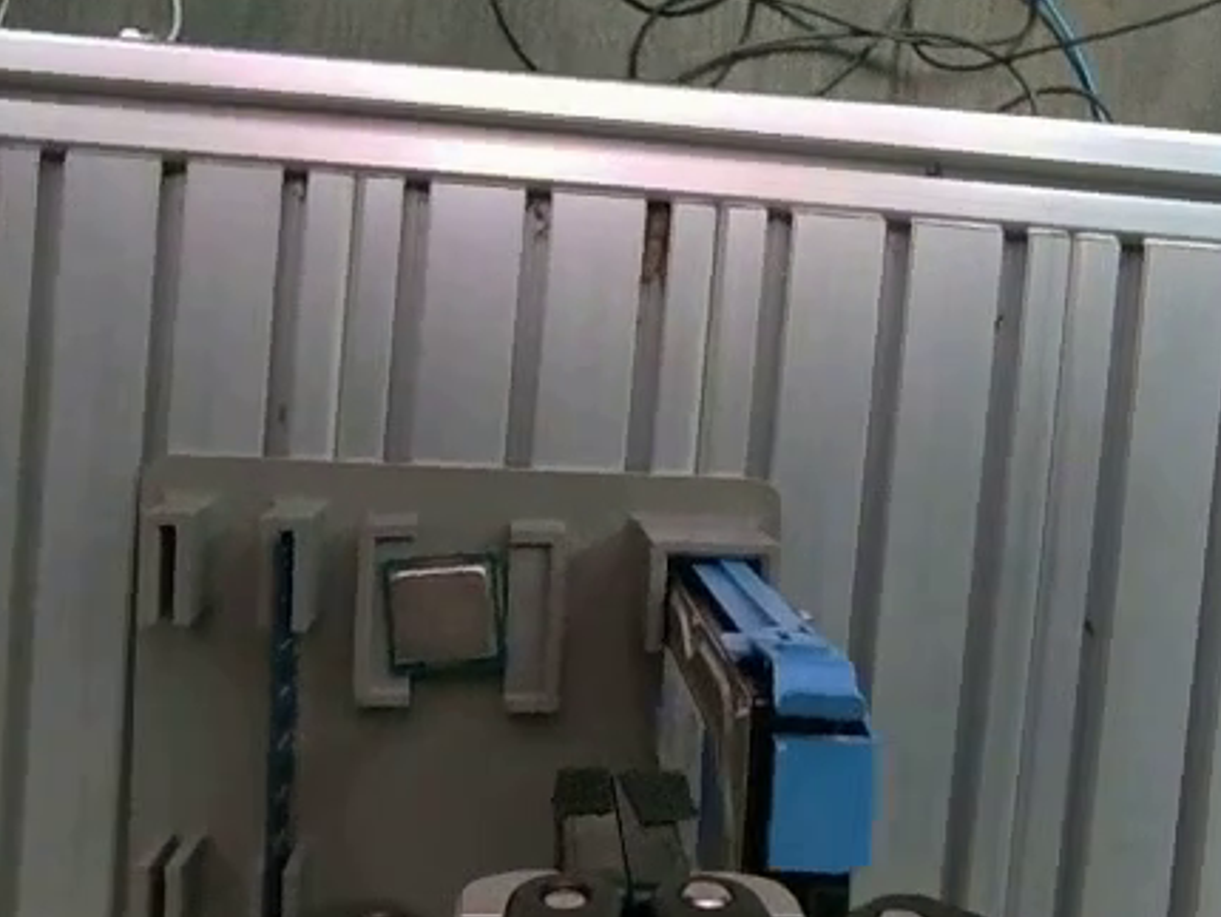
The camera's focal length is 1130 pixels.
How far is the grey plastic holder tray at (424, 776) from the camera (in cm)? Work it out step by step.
Physical span ≈ 14.5 cm
Edge pixels: (442, 908), (460, 468)
Span in pixels = √((460 - 442)² + (908 - 468)²) = 440 px
Distance = focal length × physical span / span in pixels = 1130 × 14.5 / 440 = 37.2 cm
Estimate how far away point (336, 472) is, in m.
0.365
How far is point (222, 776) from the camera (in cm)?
36.7
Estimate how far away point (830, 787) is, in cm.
21.6
